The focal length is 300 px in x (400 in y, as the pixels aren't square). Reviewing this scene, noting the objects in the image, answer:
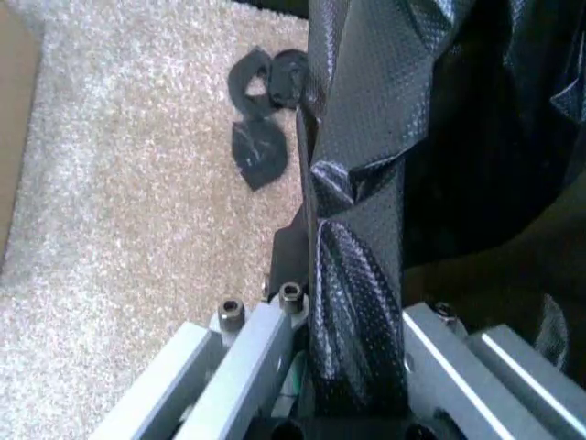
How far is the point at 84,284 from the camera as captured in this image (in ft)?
0.934

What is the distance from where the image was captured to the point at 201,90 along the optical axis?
329 mm

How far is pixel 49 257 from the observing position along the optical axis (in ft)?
0.920

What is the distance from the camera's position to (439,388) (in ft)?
0.236

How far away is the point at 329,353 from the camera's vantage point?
0.087 metres

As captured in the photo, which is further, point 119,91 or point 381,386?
point 119,91

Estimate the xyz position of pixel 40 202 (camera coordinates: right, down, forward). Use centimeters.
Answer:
(-24.3, -1.4, 28.4)

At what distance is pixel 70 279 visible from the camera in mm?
283

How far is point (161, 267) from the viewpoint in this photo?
302 millimetres

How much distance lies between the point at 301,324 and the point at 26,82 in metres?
0.337

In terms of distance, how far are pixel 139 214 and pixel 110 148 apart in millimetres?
60

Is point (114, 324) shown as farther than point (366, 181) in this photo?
Yes

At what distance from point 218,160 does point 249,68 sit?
0.296ft

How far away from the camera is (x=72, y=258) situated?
0.285 metres

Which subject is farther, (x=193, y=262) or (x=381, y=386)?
(x=193, y=262)

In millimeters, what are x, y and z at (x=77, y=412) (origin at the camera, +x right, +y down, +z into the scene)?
(-199, 133, 272)

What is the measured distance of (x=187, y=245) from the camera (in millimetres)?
309

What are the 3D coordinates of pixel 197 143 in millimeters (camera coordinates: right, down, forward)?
(-103, -64, 322)

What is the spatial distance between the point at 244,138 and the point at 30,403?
0.274 metres

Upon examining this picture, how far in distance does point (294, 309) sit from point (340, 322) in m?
0.018

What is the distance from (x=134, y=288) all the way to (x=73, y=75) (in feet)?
0.578
